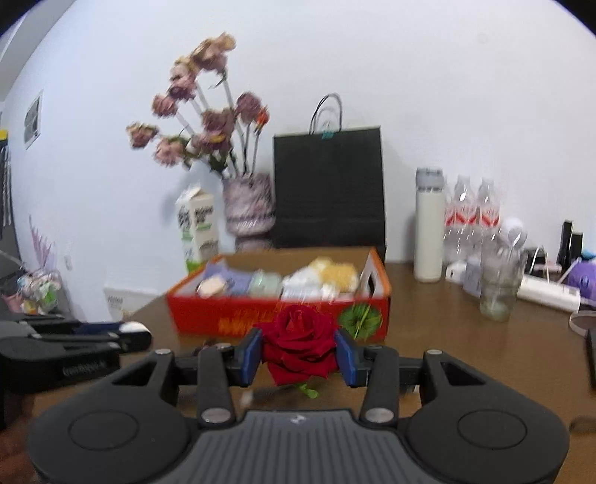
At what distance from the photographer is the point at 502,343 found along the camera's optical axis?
1.000ft

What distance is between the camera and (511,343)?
0.30 meters

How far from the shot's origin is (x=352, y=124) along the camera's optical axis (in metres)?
0.62

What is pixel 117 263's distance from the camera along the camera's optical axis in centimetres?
103.0

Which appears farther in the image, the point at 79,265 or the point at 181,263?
the point at 79,265

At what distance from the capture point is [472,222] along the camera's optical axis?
563 millimetres

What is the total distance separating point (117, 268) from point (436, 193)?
1.22 meters

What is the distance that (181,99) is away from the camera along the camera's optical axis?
0.46m

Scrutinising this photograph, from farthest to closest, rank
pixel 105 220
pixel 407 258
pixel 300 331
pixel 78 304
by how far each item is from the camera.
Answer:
pixel 78 304, pixel 105 220, pixel 407 258, pixel 300 331

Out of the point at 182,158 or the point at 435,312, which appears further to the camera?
the point at 182,158

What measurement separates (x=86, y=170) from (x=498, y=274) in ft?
4.84

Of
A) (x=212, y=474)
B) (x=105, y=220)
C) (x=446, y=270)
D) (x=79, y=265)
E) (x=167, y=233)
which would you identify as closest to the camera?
(x=212, y=474)

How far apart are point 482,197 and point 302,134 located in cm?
46.2

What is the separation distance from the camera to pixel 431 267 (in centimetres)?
53.3

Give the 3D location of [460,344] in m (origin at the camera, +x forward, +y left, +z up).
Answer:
(0.326, -0.222, -0.105)

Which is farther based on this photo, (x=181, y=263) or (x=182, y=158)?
(x=181, y=263)

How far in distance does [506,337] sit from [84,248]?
1601 mm

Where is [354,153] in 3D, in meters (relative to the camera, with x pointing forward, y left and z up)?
(0.545, -0.115, 0.243)

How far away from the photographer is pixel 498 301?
36.2cm

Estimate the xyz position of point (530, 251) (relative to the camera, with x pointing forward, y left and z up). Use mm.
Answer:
(539, -606, 45)

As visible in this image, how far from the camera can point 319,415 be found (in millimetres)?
57

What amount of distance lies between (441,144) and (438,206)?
209 mm

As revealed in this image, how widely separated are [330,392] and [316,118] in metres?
0.63
